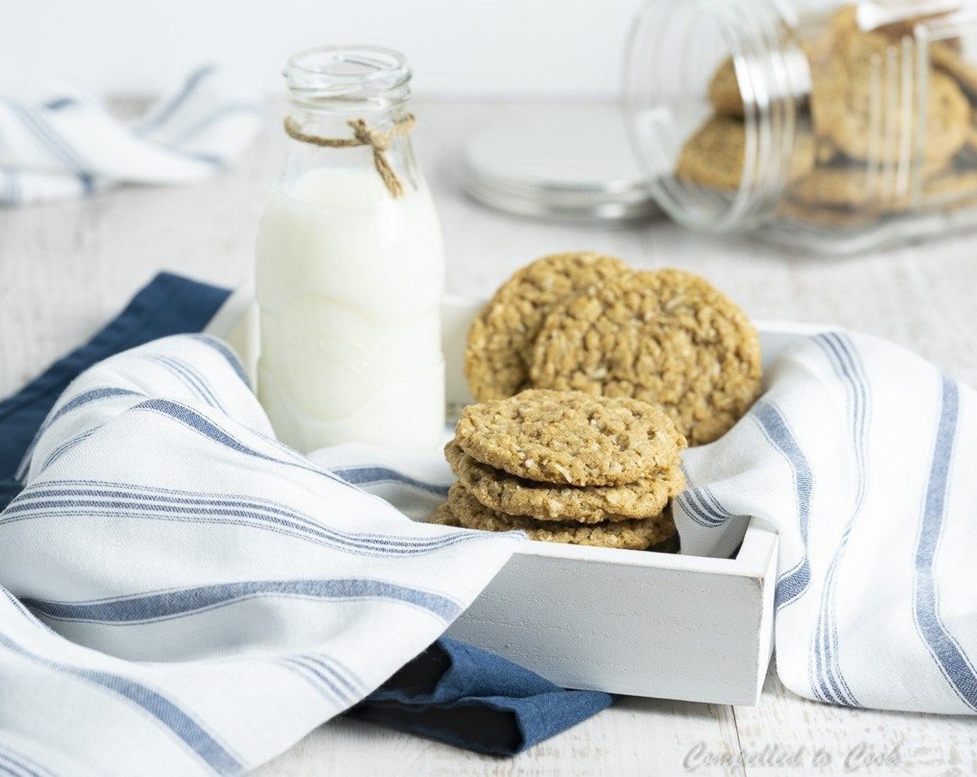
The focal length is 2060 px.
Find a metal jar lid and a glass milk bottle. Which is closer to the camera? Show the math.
Metal jar lid: at (558, 166), depth ≈ 115.9 cm
Glass milk bottle: at (350, 264), depth ≈ 74.2 cm
Comparison: 74.2 < 115.9
Closer to the camera: glass milk bottle
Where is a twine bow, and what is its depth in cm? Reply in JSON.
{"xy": [363, 140], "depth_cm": 73.0}
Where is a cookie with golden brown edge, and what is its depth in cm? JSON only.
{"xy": [564, 495], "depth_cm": 65.4}
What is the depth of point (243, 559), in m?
0.64
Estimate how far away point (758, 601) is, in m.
0.64
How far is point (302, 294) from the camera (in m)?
0.75
